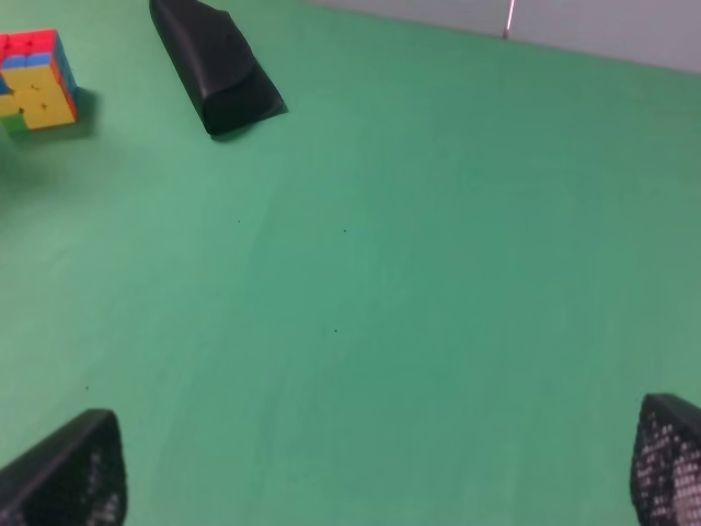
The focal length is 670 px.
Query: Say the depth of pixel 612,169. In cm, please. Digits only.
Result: 52.4
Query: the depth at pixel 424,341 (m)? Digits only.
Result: 0.420
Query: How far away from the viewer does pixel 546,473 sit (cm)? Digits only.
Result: 36.4
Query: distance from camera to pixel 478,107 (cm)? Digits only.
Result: 57.4
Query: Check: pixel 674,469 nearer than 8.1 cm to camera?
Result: no
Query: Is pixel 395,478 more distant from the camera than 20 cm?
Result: yes
